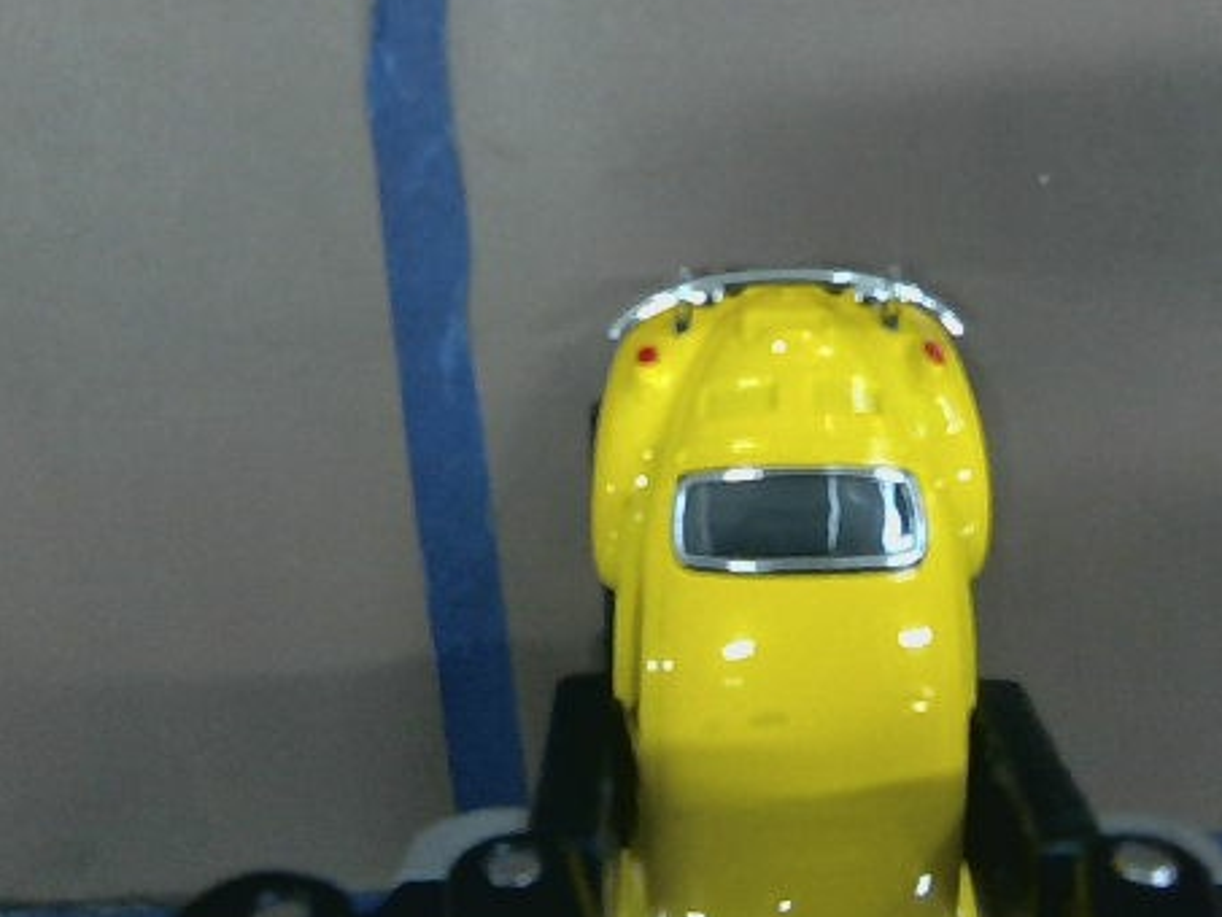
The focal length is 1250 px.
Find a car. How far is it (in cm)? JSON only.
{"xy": [794, 516], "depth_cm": 12.8}
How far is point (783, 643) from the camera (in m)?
0.125
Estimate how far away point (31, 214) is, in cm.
16.1
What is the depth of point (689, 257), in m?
0.161
